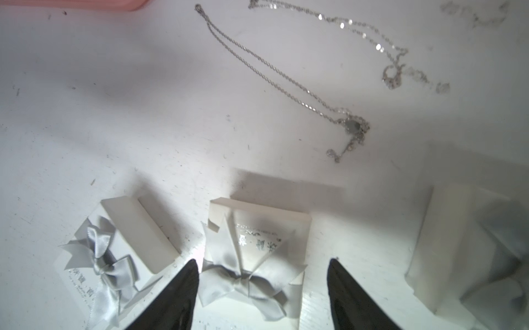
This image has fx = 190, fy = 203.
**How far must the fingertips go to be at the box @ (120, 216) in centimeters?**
13.4 centimeters

